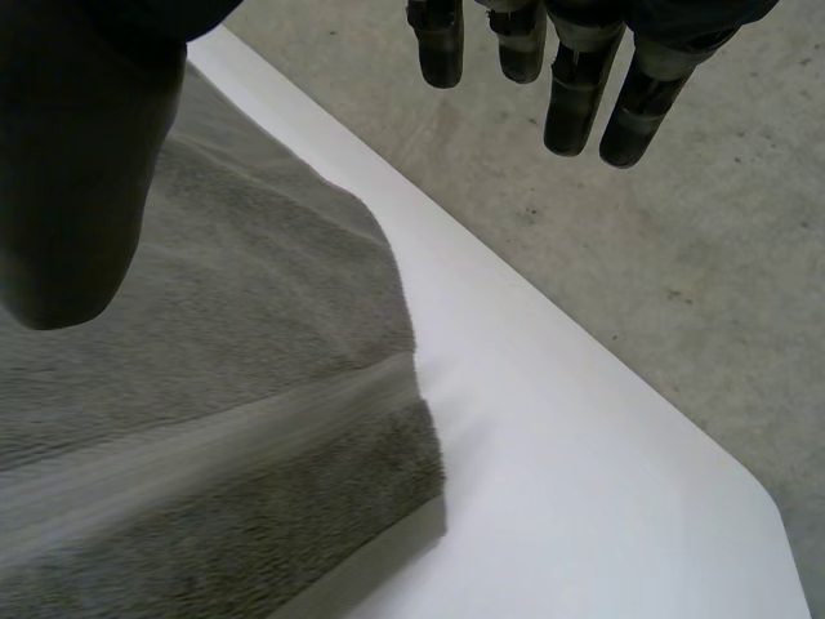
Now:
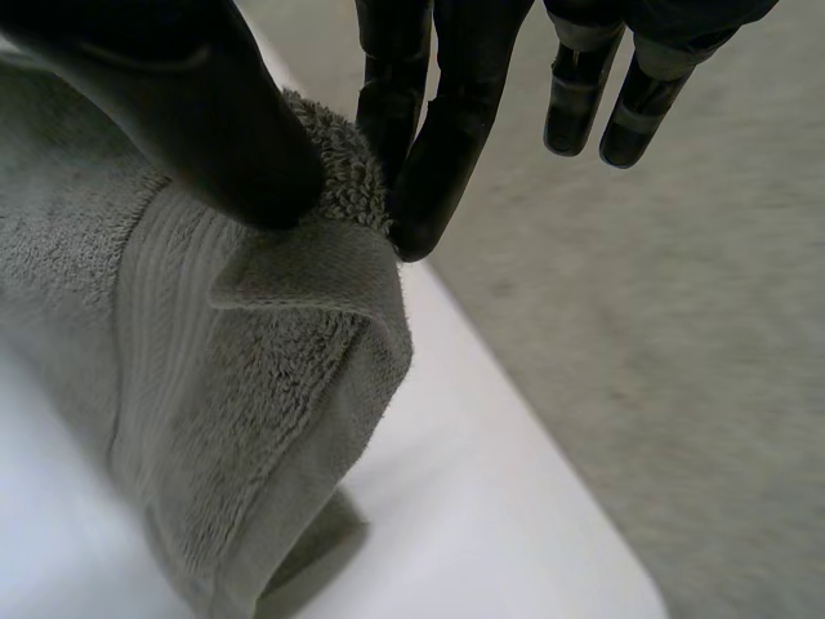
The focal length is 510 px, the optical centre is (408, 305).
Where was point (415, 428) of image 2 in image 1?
[503, 357]
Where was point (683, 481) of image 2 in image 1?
[760, 361]
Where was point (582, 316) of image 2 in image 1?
[620, 223]
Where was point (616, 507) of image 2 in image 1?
[695, 405]
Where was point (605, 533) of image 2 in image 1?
[692, 432]
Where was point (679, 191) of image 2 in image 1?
[699, 71]
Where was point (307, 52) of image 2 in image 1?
[267, 24]
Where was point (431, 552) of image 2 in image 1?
[569, 466]
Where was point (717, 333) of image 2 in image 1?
[766, 204]
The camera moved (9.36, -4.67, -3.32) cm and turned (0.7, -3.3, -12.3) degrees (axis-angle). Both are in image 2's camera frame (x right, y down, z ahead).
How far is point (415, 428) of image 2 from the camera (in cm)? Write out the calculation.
Same point in image 1: (503, 357)
Lens distortion: small
Without the rotation = (503, 357) rotated by (-0.7, 3.3, 12.3) degrees = (520, 386)
Disparity in x = 520 - 415 = 105 px
Pixels from centre = 520 - 408 = 112 px
Depth = (focal length · move right - pixels from centre · move ahead) / disparity = (510 · 9.36 - 112 · (-3.32)) / 105 = (4773.6 - (-371.84)) / 105 = 5145.44 / 105 = 49.0 cm
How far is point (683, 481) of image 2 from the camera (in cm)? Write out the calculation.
Same point in image 1: (760, 361)
Lens distortion: small
Without the rotation = (760, 361) rotated by (-0.7, 3.3, 12.3) degrees = (784, 450)
Disparity in x = 784 - 683 = 101 px
Pixels from centre = 784 - 408 = 376 px
Depth = (focal length · move right - pixels from centre · move ahead) / disparity = (510 · 9.36 - 376 · (-3.32)) / 101 = (4773.6 - (-1248.32)) / 101 = 6021.92 / 101 = 59.6 cm
